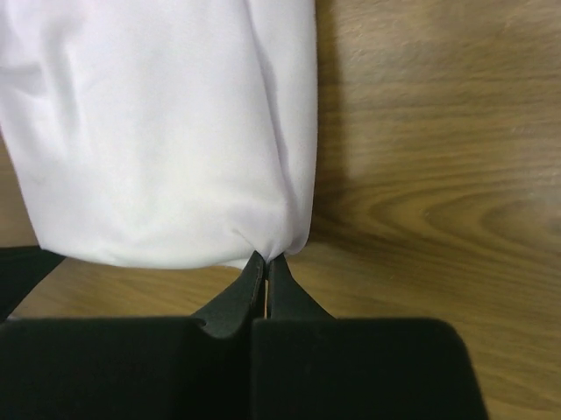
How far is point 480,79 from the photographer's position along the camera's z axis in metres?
0.109

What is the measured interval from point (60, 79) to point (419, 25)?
188mm

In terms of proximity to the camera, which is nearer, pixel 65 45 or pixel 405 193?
pixel 405 193

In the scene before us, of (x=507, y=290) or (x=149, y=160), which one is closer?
(x=507, y=290)

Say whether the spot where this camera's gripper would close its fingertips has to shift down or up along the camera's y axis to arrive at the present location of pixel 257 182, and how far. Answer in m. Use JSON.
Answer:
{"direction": "up", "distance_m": 0.032}

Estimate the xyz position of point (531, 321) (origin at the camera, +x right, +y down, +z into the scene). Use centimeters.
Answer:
(9.2, 4.1, 12.6)

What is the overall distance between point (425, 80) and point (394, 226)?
5.6 cm

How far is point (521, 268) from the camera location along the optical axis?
0.122 metres

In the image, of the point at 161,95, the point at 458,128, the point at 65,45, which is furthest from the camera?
the point at 65,45

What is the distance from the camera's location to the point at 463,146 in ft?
0.388

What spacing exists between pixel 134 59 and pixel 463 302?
18.3 centimetres

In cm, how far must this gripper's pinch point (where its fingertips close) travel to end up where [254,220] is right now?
1.7

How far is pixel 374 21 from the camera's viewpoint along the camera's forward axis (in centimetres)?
11.9

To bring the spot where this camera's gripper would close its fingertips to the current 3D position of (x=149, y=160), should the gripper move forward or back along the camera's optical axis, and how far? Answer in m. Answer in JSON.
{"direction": "forward", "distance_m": 0.030}

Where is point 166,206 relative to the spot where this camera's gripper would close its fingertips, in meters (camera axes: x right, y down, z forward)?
(-0.055, -0.023, 0.031)

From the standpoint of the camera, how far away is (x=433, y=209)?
130 mm

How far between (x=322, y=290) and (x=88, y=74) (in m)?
0.167

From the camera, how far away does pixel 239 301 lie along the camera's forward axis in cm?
9.0

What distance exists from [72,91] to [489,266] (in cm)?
22.6

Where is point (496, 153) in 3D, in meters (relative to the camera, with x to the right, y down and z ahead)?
(0.071, -0.020, 0.114)

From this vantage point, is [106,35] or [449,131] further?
[106,35]

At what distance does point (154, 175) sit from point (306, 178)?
0.086 meters

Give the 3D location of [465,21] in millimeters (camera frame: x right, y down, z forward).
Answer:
(57, -60, 106)

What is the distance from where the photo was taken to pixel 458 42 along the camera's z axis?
4.28 inches

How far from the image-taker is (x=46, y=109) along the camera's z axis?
0.680 ft

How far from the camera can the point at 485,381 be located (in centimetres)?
14.3

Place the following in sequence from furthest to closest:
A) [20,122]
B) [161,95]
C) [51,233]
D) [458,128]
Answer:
[51,233] > [20,122] > [161,95] > [458,128]
